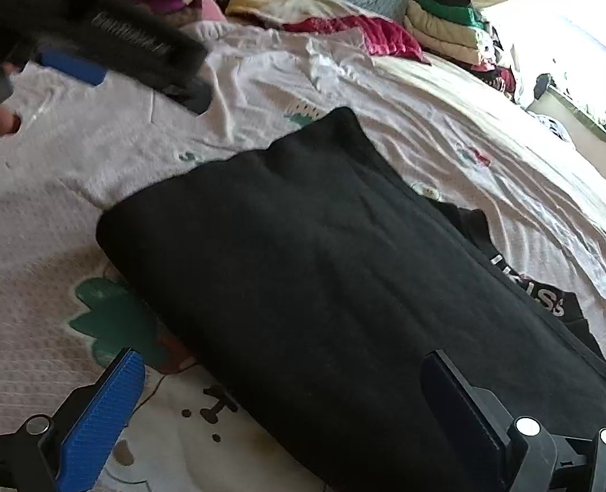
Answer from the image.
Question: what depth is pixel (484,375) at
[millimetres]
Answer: It's roughly 154 millimetres from the lens.

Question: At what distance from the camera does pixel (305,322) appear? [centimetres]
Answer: I'd say 13.6 centimetres.

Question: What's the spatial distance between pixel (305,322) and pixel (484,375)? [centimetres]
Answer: Straight line: 10.5 centimetres.

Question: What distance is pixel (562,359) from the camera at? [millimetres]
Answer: Maybe 189 millimetres.

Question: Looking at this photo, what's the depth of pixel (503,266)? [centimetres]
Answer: That's 25.7 centimetres.

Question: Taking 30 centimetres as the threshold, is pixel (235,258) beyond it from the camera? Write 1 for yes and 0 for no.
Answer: 0

